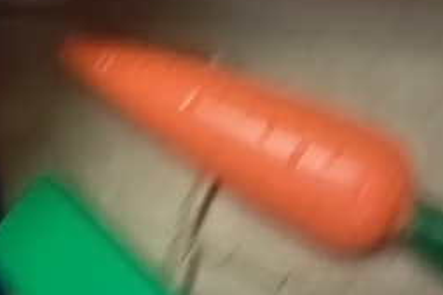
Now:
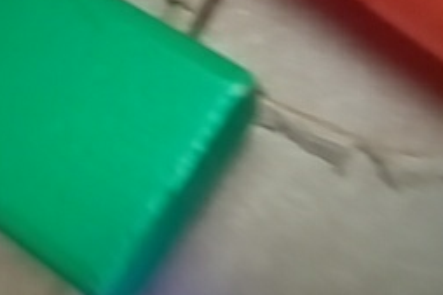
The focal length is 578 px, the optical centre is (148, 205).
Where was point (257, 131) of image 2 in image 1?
[235, 273]
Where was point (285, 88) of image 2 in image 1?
[247, 248]
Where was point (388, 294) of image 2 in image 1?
out of view
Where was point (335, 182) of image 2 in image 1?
out of view
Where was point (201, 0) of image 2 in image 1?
[198, 208]
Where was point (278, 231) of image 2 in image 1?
out of view
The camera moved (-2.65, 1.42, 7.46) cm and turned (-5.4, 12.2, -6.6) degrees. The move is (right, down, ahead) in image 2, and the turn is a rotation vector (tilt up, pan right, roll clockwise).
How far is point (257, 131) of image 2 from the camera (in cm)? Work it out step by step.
In image 1: (235, 273)
Lens distortion: small
With the camera's turn undone = (235, 273) rotated by (5.4, -12.2, 6.6) degrees = (106, 220)
Disparity in x = 106 − 257 = -151 px
Pixels from centre = 106 − 148 = -42 px
Depth = (focal length × move right − pixels from centre × move ahead) / disparity = (578 × (-2.65) − (-42) × 7.46) / (-151) = (-1531.7 − (-313.32)) / (-151) = -1218.38 / (-151) = 8.1 cm
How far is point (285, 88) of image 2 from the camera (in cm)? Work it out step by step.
In image 1: (247, 248)
Lens distortion: small
With the camera's turn undone = (247, 248) rotated by (5.4, -12.2, 6.6) degrees = (121, 197)
Disparity in x = 121 − 285 = -164 px
Pixels from centre = 121 − 148 = -27 px
Depth = (focal length × move right − pixels from centre × move ahead) / disparity = (578 × (-2.65) − (-27) × 7.46) / (-164) = (-1531.7 − (-201.42)) / (-164) = -1330.28 / (-164) = 8.1 cm
